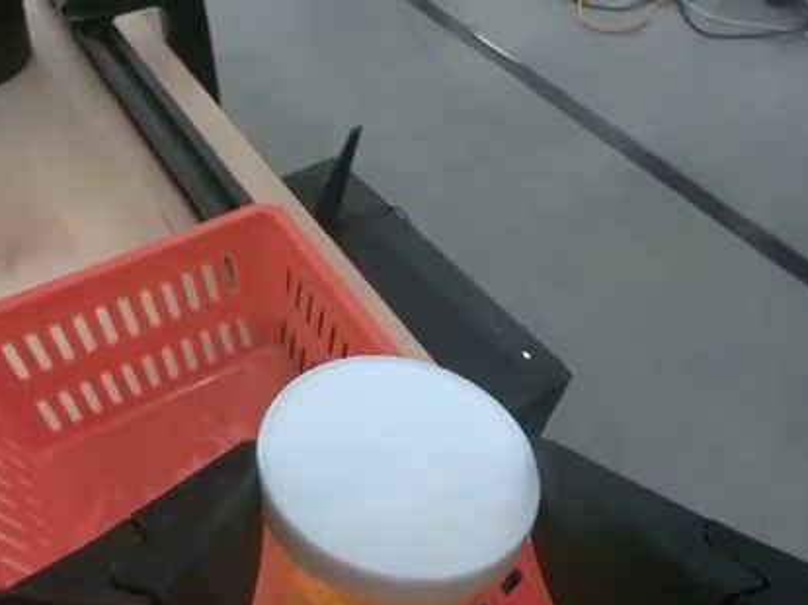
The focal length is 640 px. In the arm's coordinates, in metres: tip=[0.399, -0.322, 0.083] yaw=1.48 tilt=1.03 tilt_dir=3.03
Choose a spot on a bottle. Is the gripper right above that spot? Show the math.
Bottle: pixel (391, 512)
Where the gripper would land: (397, 463)
Gap right in the picture ~ -0.003 m
Gap up in the picture ~ -0.013 m
Picture right, in the arm's axes = (cos(yaw), sin(yaw)) = (cos(1.48), sin(1.48)) = (0.091, 0.996)
Picture up, in the arm's axes = (-sin(yaw), cos(yaw)) = (-0.996, 0.091)
Move = gap right * picture right + gap up * picture up = -0.003 * (0.091, 0.996) + (-0.013) * (-0.996, 0.091) = (0.013, -0.004) m
Goal = tip + move = (0.399, -0.322) + (0.013, -0.004) = (0.412, -0.326) m
Distance to move = sqrt(0.013**2 + (-0.004)**2) = 0.014 m
Lined up (within 0.02 m)? 0.014 < 0.02, so yes
